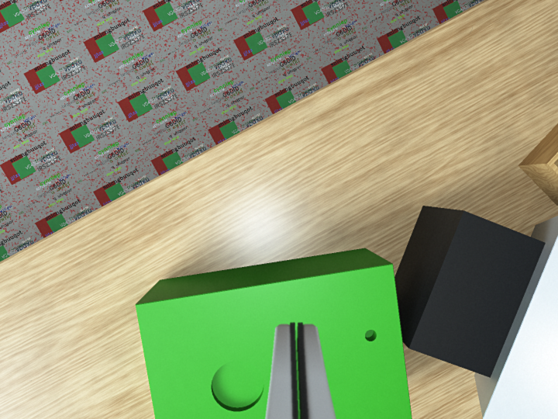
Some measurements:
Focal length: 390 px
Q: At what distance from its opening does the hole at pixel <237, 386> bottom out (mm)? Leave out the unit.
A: 5
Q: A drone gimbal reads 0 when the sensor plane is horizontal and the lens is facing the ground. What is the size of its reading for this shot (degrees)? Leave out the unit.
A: 5
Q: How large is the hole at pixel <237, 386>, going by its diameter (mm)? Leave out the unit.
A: 38
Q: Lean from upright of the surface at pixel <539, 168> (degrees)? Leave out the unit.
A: 0
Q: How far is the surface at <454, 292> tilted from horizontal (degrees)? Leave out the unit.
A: 0
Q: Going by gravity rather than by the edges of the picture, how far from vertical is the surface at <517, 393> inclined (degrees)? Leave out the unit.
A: 61
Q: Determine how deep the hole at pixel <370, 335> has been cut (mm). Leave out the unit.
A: 8
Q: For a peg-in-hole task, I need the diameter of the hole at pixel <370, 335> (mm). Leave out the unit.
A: 9
